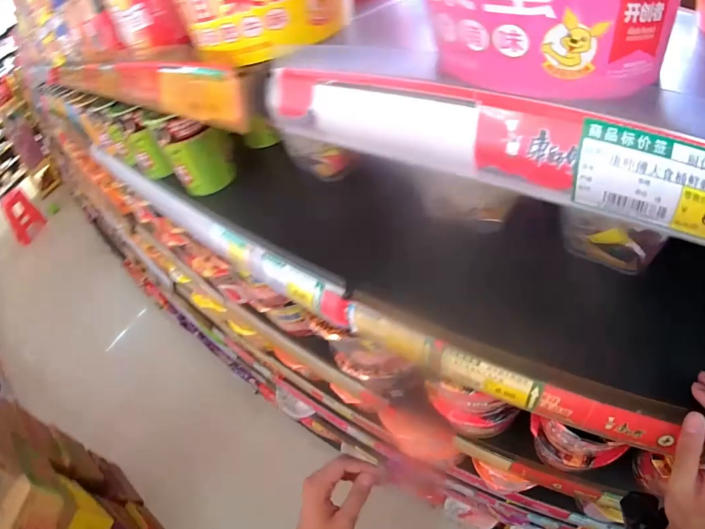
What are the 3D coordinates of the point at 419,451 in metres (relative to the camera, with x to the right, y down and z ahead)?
(0.103, 0.332, 0.667)

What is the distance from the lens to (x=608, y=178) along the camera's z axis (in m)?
0.123

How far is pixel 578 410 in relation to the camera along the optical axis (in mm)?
267

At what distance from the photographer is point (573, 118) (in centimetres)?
12.4

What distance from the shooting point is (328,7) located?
0.733 ft

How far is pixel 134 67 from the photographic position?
0.350 meters

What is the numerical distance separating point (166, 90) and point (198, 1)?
14.1 centimetres

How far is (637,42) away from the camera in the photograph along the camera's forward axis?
104 mm

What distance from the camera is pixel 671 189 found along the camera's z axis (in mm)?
109

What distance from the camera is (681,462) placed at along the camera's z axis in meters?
0.191

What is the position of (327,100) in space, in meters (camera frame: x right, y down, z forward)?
(-0.014, -0.081, 0.193)

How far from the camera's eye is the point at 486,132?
0.483ft

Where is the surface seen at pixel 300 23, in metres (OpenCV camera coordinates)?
(-0.036, -0.141, 0.214)
